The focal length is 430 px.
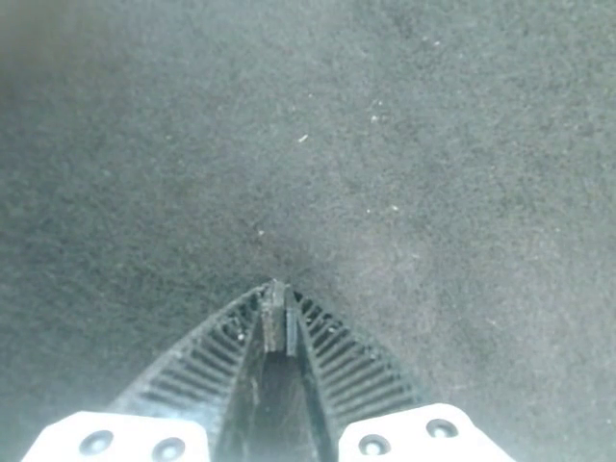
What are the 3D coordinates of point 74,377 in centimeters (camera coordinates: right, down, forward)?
(-7.3, 4.4, 13.0)

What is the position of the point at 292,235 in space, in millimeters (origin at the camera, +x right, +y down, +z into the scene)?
(-8, 1, 131)

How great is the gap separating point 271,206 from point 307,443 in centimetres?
7.2

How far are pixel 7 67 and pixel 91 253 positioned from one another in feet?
0.20

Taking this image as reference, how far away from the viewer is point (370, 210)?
132 millimetres

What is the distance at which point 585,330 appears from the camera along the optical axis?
129mm

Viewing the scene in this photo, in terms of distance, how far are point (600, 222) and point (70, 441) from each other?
0.14 m

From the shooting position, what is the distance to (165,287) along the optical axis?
0.429 ft

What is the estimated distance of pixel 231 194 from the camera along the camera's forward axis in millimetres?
130

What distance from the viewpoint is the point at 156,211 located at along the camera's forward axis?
0.428 ft

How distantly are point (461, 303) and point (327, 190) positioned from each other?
2.11 inches

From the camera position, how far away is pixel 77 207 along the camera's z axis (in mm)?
130

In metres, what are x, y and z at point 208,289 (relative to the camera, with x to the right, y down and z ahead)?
(-0.033, 0.017, 0.131)

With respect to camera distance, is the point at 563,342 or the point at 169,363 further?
the point at 563,342

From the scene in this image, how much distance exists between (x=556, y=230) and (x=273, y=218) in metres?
0.09

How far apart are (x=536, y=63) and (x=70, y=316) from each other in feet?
0.50

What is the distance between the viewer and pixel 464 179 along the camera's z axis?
0.13 metres

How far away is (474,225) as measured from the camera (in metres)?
0.13

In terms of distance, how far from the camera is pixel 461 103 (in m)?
0.13
